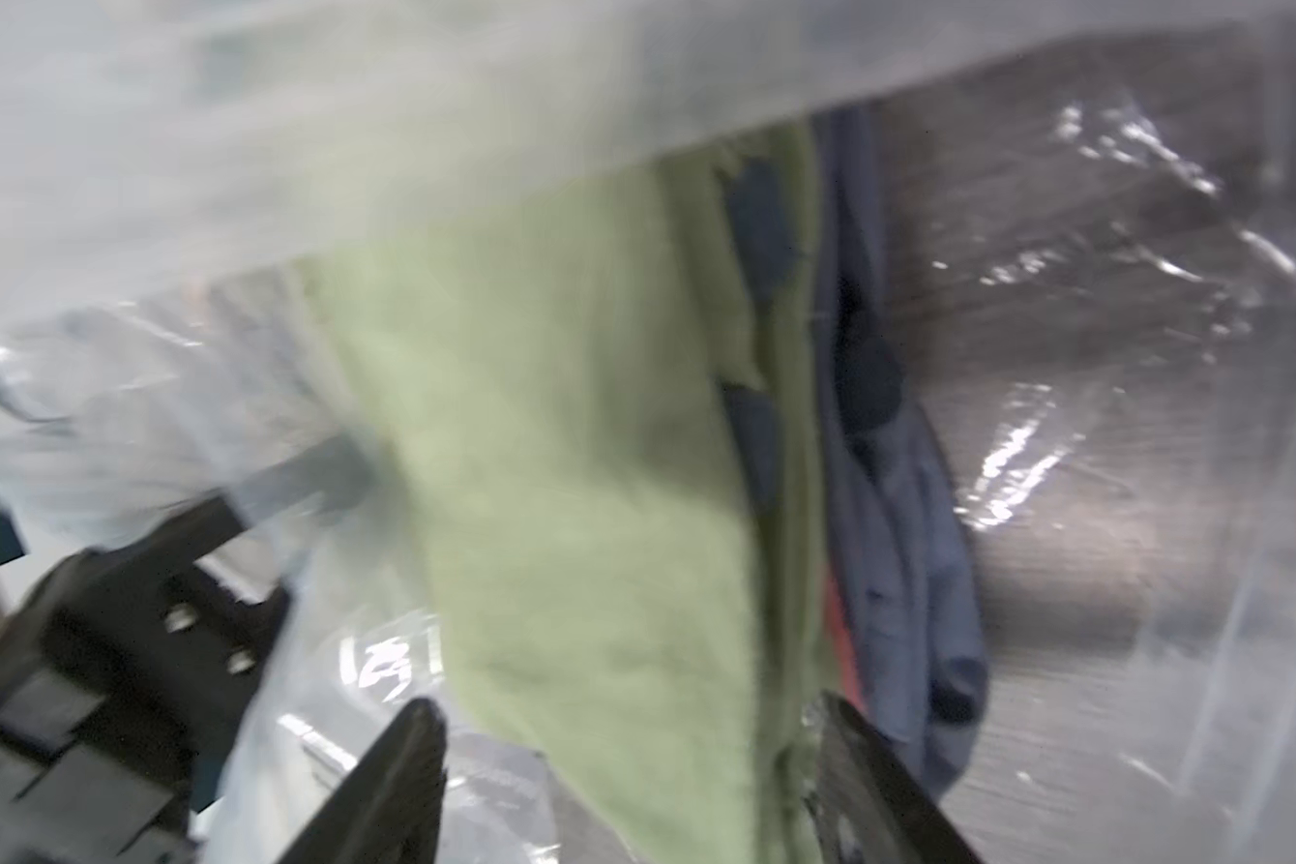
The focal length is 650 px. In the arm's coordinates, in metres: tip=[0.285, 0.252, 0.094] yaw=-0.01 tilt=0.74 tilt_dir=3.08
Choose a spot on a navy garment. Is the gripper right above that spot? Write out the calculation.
Navy garment: at (898, 537)
Where the gripper would land: (752, 628)
Offset right in the picture ≈ 0.010 m
Offset up in the picture ≈ 0.004 m
Picture right, in the arm's axes = (cos(yaw), sin(yaw)) = (cos(-0.01), sin(-0.01)) = (1.000, -0.010)
Picture up, in the arm's axes = (-sin(yaw), cos(yaw)) = (0.010, 1.000)
Move = offset right · picture right + offset up · picture up = 0.010 · (1.000, -0.010) + 0.004 · (0.010, 1.000) = (0.010, 0.004) m
New position = tip + move = (0.285, 0.252) + (0.010, 0.004) = (0.295, 0.256) m
Length of the move = √(0.010² + 0.004²) = 0.011 m
Lined up (within 0.02 m)? 0.011 < 0.02, so yes
